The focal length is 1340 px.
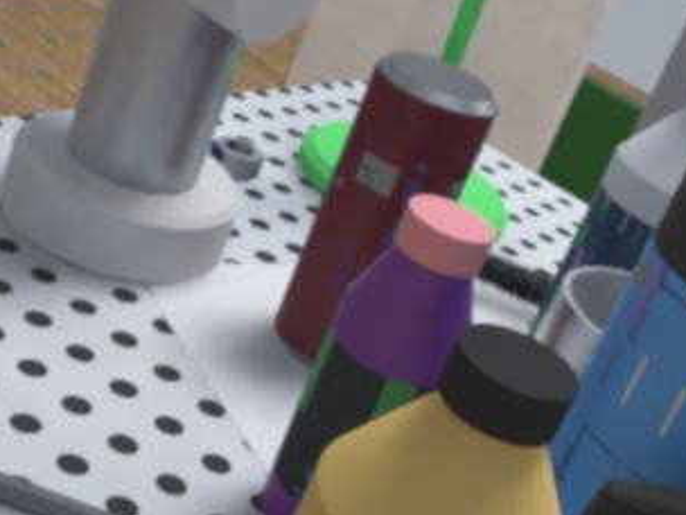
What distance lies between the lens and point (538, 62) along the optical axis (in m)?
1.82

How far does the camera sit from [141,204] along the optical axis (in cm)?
56.7

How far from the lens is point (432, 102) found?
514 millimetres

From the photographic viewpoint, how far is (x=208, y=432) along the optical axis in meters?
0.50

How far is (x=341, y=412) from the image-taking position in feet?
1.45

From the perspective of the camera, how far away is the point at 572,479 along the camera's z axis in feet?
1.36

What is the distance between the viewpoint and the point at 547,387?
0.978 ft

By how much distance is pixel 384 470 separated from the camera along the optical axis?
30.5 centimetres

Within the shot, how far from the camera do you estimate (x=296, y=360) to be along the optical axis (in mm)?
572
